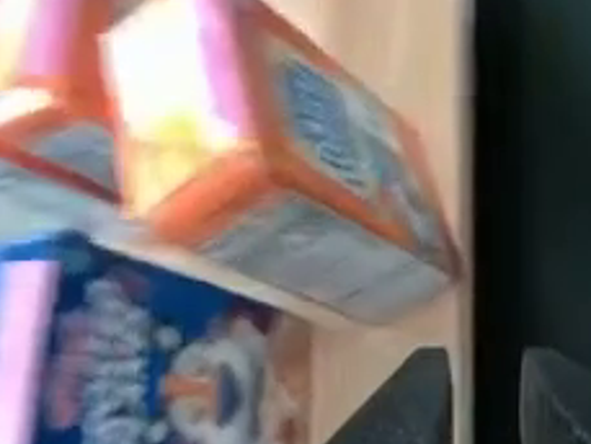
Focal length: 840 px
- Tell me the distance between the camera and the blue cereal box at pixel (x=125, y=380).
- 0.248m
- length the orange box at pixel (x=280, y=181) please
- 0.137m
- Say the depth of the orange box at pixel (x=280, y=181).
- 0.218m
